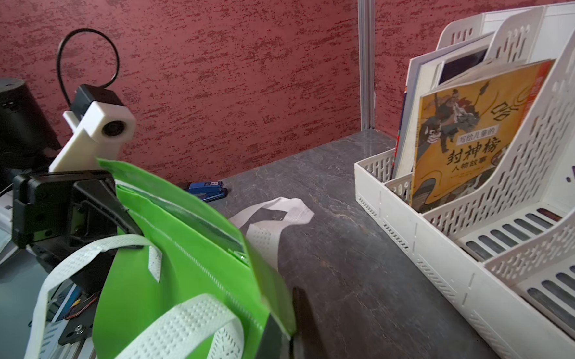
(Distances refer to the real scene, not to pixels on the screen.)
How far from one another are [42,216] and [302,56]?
0.630 meters

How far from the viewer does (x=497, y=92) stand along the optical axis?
0.246 meters

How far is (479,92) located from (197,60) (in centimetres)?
59.2

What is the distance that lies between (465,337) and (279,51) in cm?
66.5

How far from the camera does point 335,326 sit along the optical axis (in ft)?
0.959

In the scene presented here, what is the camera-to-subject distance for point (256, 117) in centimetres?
67.9

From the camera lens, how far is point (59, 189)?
0.200 meters

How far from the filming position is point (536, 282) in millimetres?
276

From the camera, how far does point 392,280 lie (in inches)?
12.74

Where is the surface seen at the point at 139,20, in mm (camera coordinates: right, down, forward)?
(-344, -345, 506)

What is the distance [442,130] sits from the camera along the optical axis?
25.9 cm

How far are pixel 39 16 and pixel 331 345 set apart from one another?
0.801 m

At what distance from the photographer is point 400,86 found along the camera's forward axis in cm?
60.5

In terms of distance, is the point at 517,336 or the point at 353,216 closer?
the point at 517,336

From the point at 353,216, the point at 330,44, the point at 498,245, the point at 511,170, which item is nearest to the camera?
the point at 511,170

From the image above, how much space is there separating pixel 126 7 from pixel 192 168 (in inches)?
15.50

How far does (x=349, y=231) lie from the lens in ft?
1.357

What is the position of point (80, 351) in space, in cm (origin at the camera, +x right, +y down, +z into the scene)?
(-31.4, 24.3, 33.4)

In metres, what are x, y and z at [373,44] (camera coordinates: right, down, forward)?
(0.255, -0.375, 0.646)

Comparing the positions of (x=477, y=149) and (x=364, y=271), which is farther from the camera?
(x=364, y=271)

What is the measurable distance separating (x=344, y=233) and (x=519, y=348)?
239mm

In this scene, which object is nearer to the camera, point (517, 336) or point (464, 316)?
point (517, 336)

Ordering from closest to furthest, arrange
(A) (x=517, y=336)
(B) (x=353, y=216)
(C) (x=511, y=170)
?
(A) (x=517, y=336) → (C) (x=511, y=170) → (B) (x=353, y=216)
